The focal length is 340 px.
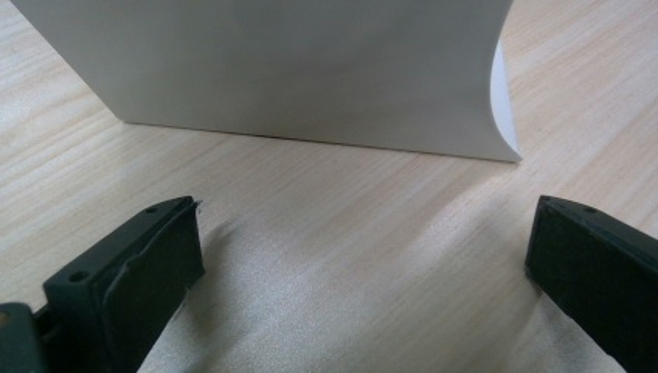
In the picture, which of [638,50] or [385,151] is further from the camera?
[638,50]

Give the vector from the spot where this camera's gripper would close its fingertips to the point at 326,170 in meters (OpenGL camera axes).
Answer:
(-0.010, 0.013, 0.000)

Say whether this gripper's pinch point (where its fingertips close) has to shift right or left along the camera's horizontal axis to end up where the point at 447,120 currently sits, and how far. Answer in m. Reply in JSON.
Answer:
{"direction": "right", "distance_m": 0.025}

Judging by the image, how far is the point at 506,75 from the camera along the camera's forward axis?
0.437ft

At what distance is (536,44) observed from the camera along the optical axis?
14.2cm

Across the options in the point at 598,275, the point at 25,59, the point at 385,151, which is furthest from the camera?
the point at 25,59

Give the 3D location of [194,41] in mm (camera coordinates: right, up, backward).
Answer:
(-34, 37, -85)

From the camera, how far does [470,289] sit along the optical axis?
96 millimetres

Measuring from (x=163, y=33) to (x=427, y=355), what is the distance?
107 millimetres

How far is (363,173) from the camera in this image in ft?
0.37

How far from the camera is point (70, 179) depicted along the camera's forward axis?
0.368 ft

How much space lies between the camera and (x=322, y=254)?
0.10 meters

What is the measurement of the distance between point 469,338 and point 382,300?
0.03 metres

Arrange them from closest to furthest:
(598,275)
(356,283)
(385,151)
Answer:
(598,275) → (356,283) → (385,151)

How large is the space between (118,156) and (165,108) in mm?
25

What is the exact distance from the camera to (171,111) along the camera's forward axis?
11.2 cm

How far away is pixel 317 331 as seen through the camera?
0.09 metres

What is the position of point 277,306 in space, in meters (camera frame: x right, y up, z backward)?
(-0.015, -0.033, -0.094)

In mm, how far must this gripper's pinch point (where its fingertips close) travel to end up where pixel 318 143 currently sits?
27

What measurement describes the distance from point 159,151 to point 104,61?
0.03 meters

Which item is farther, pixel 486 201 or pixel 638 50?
pixel 638 50

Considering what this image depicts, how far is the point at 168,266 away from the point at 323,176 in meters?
0.06

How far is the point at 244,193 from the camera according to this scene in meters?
0.11

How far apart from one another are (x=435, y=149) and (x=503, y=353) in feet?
0.20

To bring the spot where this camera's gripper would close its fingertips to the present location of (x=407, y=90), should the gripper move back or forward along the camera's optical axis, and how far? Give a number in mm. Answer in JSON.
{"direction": "back", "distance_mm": 23}

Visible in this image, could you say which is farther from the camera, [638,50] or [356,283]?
[638,50]

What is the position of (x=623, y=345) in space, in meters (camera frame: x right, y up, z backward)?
(0.056, -0.030, -0.064)
